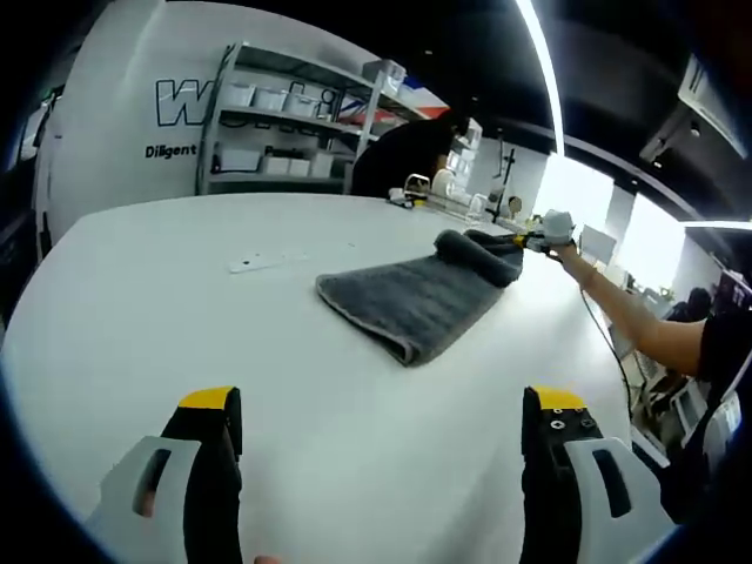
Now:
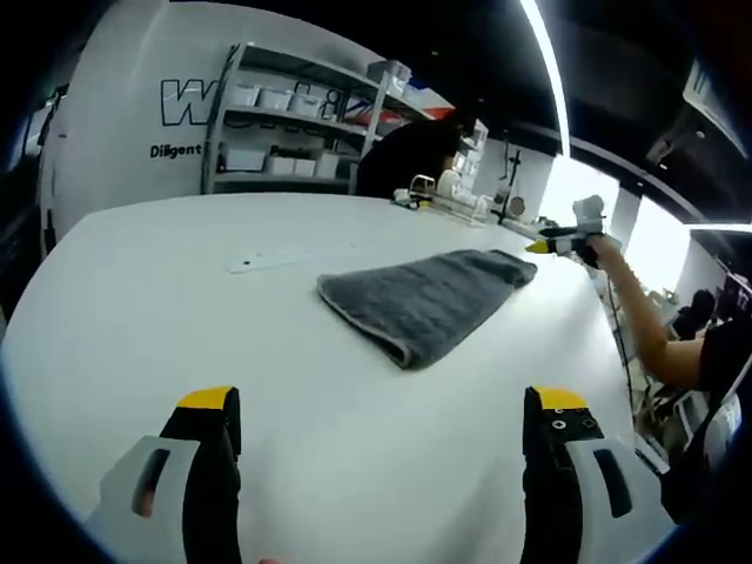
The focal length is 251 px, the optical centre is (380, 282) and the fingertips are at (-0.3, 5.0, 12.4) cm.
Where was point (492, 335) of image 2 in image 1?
[490, 330]
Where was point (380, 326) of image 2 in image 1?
[380, 323]
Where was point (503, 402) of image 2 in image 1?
[501, 397]
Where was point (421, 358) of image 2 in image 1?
[421, 354]
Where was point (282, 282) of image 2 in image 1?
[283, 282]
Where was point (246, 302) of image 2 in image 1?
[248, 302]
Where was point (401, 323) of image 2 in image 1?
[401, 321]
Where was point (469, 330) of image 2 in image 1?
[467, 326]
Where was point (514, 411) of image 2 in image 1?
[512, 409]
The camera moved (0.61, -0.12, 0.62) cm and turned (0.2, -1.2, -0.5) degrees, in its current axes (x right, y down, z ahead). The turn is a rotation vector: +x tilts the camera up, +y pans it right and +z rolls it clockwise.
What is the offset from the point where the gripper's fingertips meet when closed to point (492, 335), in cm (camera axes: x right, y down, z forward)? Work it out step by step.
In image 1: (490, 330)
Lens distortion: small
Without the rotation = (490, 330) rotated by (-0.2, 1.2, 0.5) degrees = (496, 332)
Parallax in x = 496 - 492 = 4 px, too small to triangulate
Depth by eye ≈ 31.9 cm
Right of the camera ≈ 15.7 cm
Down from the camera ≈ 7.4 cm
From the fingertips = (right, down, depth) - fingertips = (15.7, 7.4, 31.9) - (-0.3, 5.0, 12.4) = (16.0, 2.4, 19.5) cm
Would the fingertips close on that exact spot? no
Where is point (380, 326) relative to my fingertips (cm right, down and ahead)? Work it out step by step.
In image 1: (380, 323)
Lens distortion: small
Without the rotation = (380, 323) rotated by (-0.2, 1.2, 0.5) degrees = (385, 324)
Parallax in x = 385 - 380 = 5 px, too small to triangulate
Depth by eye ≈ 26.9 cm
Right of the camera = (x - centre x) × depth / focal length = (380 - 380) × 26.9 / 251 = 0.0 cm
Down from the camera = (y - centre y) × depth / focal length = (326 - 282) × 26.9 / 251 = 4.7 cm
From the fingertips = (right, down, depth) - fingertips = (0.0, 4.7, 26.9) - (-0.3, 5.0, 12.4) = (0.3, -0.3, 14.5) cm
Would the fingertips close on that exact spot? no
